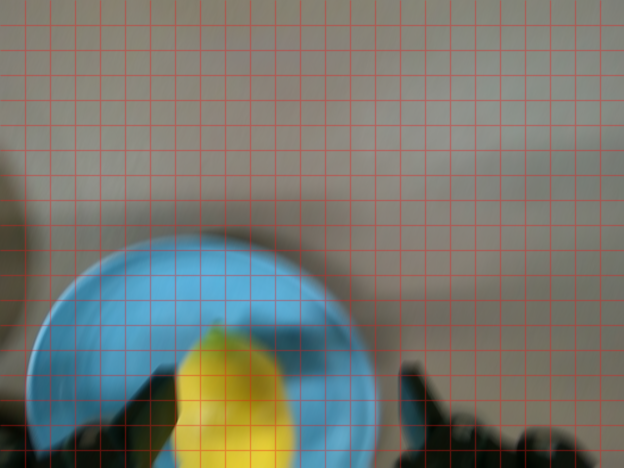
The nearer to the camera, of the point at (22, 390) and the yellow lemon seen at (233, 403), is the yellow lemon seen at (233, 403).
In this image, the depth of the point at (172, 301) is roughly 8.6 in.
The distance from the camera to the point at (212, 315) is 8.7 in.
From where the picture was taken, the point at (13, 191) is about 8.7 in away.
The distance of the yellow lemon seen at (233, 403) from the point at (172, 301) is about 2.9 in.
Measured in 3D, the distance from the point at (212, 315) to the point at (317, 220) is 3.3 in.
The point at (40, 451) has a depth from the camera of 8.5 in.
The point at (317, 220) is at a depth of 8.6 in.
